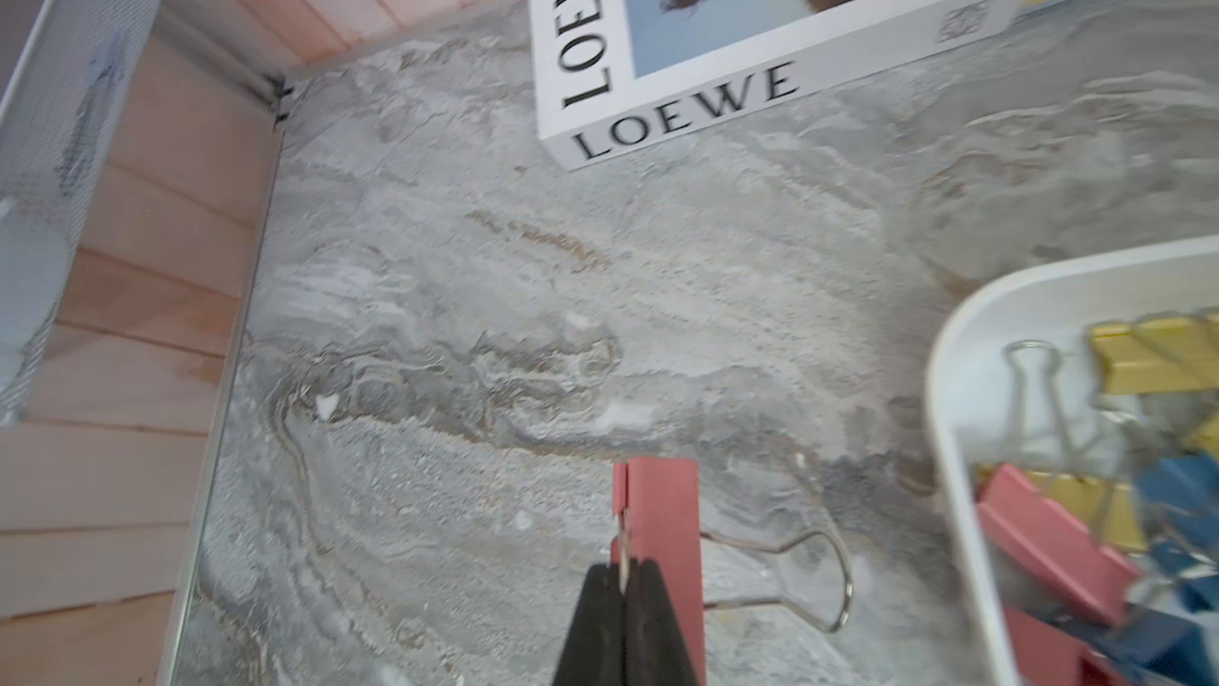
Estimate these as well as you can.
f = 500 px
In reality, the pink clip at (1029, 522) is 27 mm wide.
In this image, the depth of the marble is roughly 323 mm.
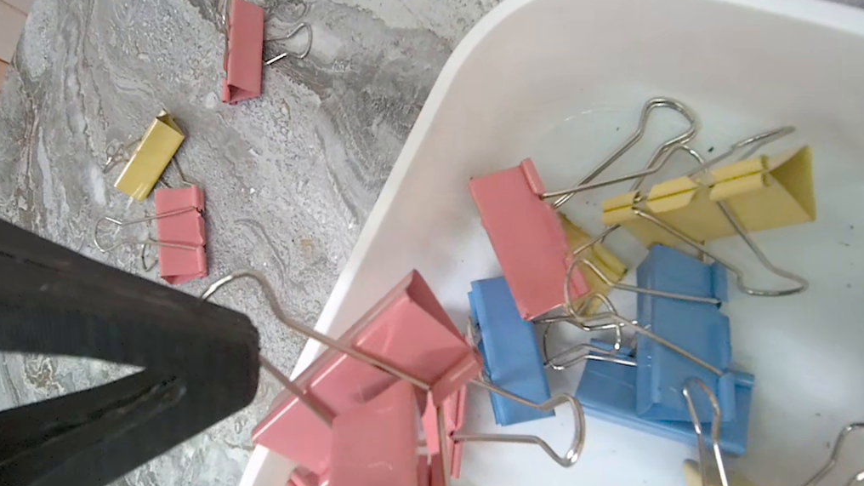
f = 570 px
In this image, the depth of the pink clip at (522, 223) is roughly 205 mm.
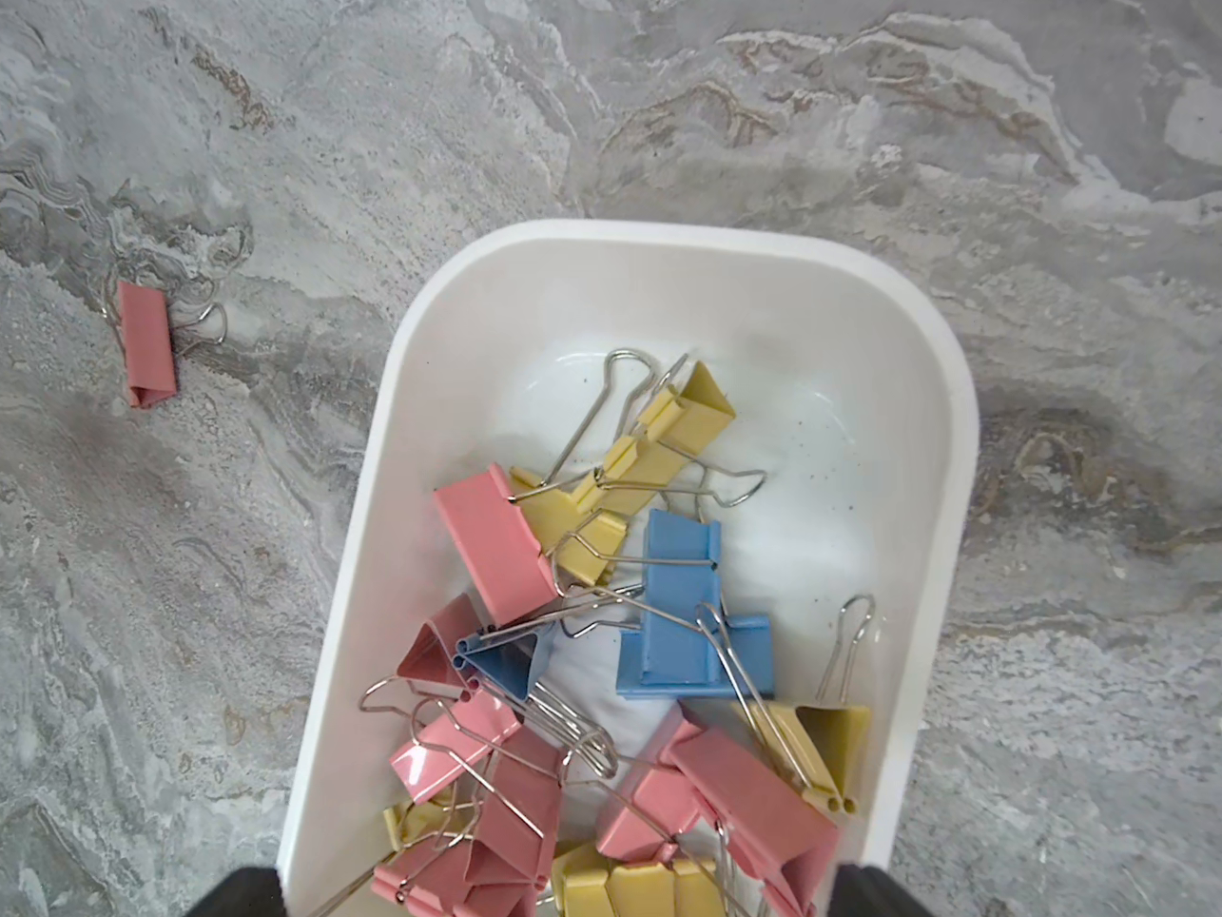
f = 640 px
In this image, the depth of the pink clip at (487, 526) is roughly 222 mm.
